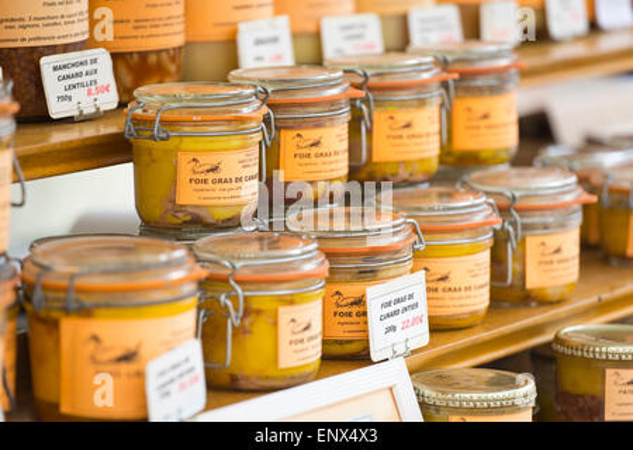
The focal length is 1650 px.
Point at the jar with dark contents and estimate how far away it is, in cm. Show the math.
Location: (355, 267)
Edge pixels: (343, 359), (362, 208)
Size in pixels = sqrt((362 - 343)^2 + (359 - 208)^2) = 152 px
Real size ≈ 10.7 cm
Depth = focal length * real size / size in pixels = 1650 * 10.7 / 152 = 116.2 cm
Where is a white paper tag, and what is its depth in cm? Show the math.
Location: (397, 317)
Edge pixels: (384, 359), (410, 274)
Size in pixels = sqrt((410 - 384)^2 + (359 - 274)^2) = 89 px
Real size ≈ 6.3 cm
Depth = focal length * real size / size in pixels = 1650 * 6.3 / 89 = 116.8 cm
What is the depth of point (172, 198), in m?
1.124
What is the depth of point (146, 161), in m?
1.131
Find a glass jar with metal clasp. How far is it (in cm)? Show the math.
Location: (260, 310)
Edge pixels: (260, 390), (262, 232)
Size in pixels = sqrt((262 - 260)^2 + (390 - 232)^2) = 158 px
Real size ≈ 10.4 cm
Depth = focal length * real size / size in pixels = 1650 * 10.4 / 158 = 108.6 cm
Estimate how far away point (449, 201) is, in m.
1.274
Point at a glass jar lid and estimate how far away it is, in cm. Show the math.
Location: (474, 388)
Edge pixels: (414, 386), (535, 390)
Size in pixels = sqrt((535 - 414)^2 + (390 - 386)^2) = 121 px
Real size ≈ 8.6 cm
Depth = focal length * real size / size in pixels = 1650 * 8.6 / 121 = 117.3 cm
